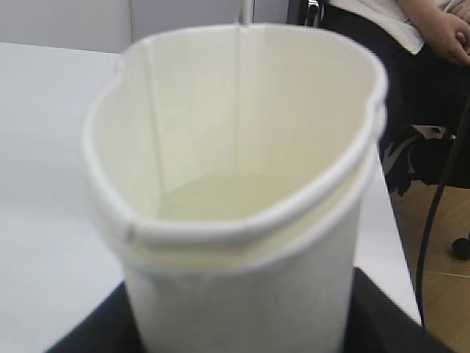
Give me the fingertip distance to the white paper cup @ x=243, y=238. My estimate: 0.054 m.
